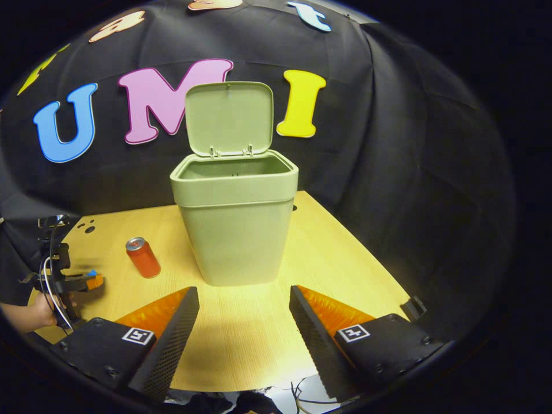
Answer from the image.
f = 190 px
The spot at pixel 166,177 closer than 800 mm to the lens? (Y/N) Y
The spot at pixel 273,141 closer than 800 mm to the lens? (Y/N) Y
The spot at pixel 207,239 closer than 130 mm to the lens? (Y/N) N
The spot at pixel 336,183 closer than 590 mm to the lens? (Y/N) N
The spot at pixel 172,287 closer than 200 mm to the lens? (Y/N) N
